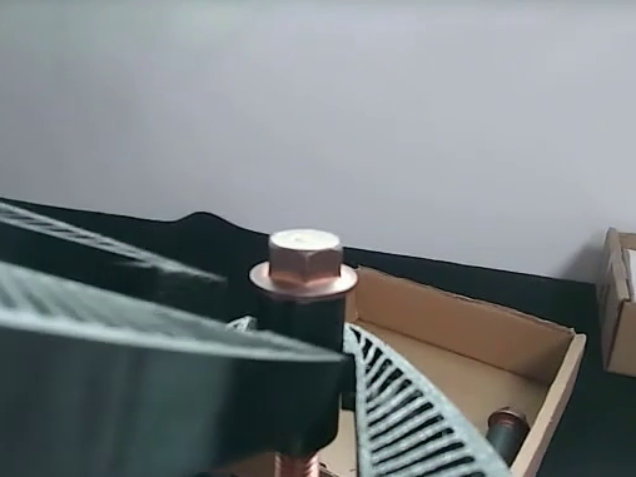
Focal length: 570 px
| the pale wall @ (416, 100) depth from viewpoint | 43.4 centimeters |
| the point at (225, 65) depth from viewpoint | 47.3 centimeters |
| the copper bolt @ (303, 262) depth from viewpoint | 11.4 centimeters |
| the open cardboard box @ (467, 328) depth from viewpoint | 35.1 centimeters |
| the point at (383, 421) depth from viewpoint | 9.7 centimeters |
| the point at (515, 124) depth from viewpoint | 41.8 centimeters |
